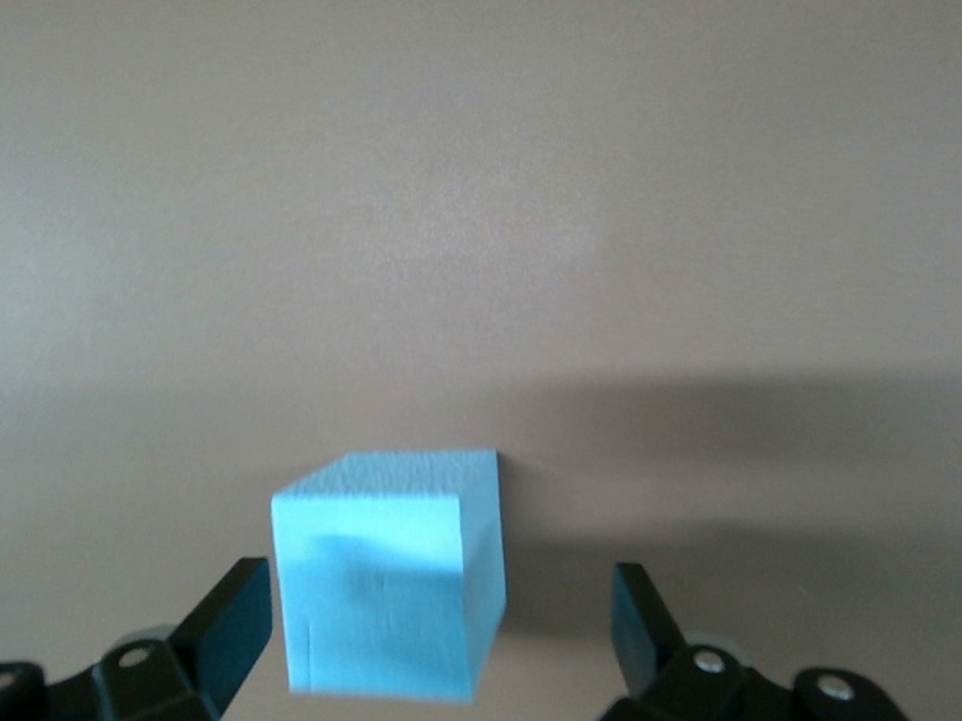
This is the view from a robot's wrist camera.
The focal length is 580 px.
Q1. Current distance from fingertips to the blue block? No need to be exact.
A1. 2cm

